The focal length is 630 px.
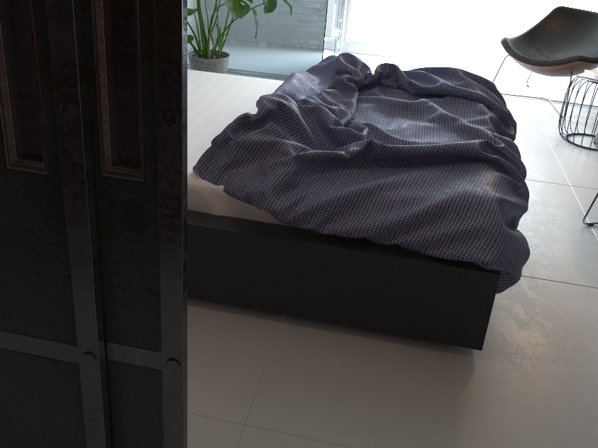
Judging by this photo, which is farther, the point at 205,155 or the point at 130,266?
the point at 205,155

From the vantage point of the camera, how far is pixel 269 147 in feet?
7.15

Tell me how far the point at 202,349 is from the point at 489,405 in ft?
3.00

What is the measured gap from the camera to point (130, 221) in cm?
87

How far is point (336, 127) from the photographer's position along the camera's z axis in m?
2.39

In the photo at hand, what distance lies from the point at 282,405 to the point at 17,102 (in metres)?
1.32

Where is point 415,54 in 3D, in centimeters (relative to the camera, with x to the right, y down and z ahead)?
(111, -162, 592)

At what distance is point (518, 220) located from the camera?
2268mm

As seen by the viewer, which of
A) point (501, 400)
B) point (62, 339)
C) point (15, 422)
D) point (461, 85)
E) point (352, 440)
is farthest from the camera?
point (461, 85)

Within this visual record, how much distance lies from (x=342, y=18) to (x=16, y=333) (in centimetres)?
546

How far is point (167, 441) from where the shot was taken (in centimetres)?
106

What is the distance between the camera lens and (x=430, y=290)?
6.75ft

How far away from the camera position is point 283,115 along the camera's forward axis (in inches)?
90.6

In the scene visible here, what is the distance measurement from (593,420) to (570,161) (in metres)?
2.28

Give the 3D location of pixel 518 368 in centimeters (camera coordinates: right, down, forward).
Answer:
(72, 47, 212)

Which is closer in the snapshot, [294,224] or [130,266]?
[130,266]

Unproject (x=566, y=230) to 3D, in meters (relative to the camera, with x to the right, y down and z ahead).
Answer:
(1.28, 0.03, 3.03)

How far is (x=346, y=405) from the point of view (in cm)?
191

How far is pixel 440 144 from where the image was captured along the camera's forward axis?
2244 mm

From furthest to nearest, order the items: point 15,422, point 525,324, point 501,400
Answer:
point 525,324, point 501,400, point 15,422

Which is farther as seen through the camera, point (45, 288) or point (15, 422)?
point (15, 422)

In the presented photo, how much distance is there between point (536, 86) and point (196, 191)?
4.19 metres

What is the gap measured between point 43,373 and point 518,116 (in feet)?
13.9
